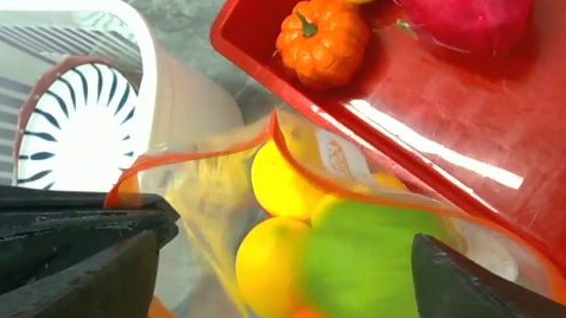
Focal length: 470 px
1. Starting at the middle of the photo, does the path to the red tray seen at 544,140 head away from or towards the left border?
Away from
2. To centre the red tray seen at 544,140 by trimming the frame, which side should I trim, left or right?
Left
